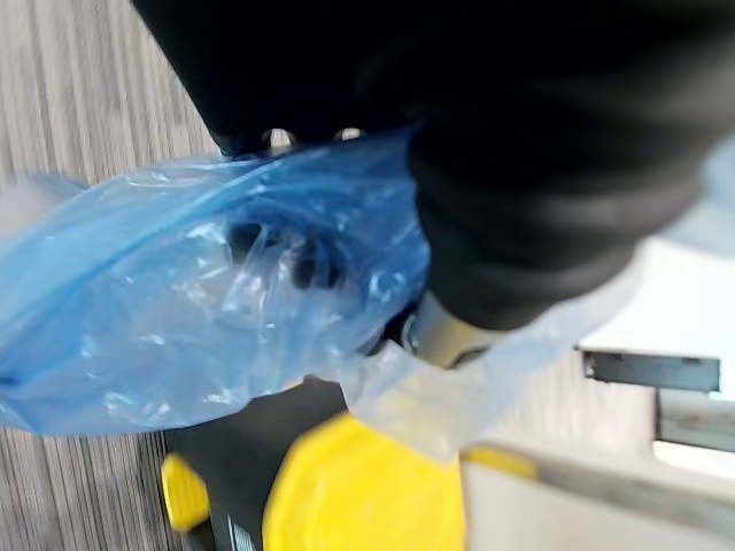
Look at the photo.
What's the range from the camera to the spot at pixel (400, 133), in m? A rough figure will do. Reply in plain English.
Seen from the camera, the spot at pixel (400, 133) lies at a depth of 0.09 m.
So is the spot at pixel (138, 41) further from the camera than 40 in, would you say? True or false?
False.
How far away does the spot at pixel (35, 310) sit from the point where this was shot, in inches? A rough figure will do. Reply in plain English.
The camera sees the spot at pixel (35, 310) at a depth of 4 in.
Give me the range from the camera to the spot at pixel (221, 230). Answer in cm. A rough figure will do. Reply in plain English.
The distance between the lens and the spot at pixel (221, 230) is 11 cm.
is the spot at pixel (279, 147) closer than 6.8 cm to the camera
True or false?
False.
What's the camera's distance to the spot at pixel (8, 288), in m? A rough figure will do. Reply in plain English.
The estimated depth of the spot at pixel (8, 288) from the camera is 0.11 m.
